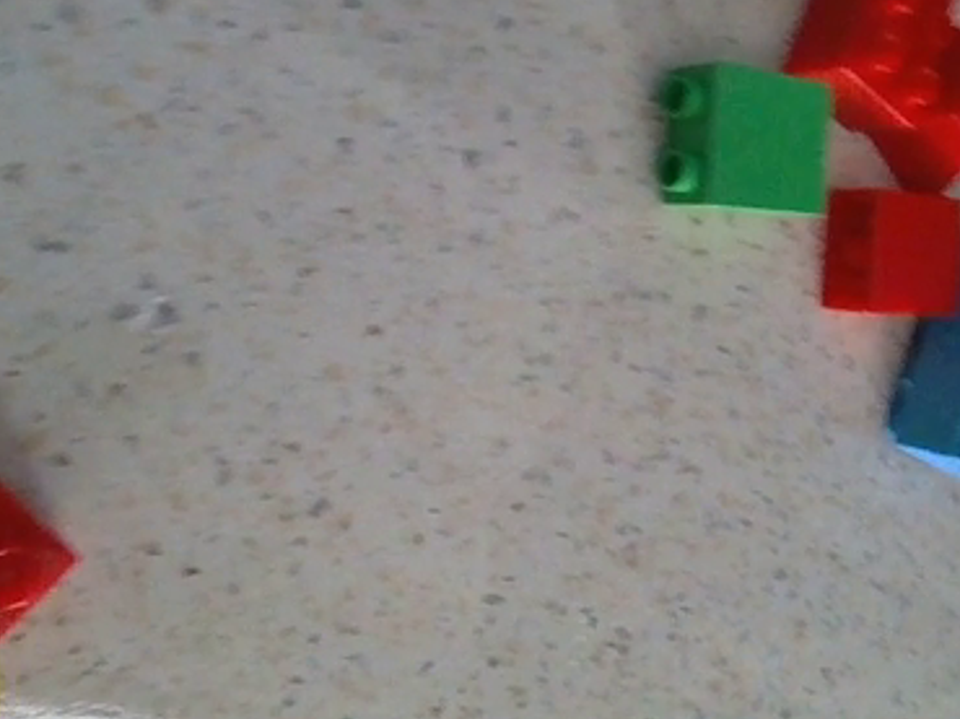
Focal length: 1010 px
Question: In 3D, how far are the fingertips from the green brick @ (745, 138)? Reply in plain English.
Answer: About 158 millimetres straight-line.

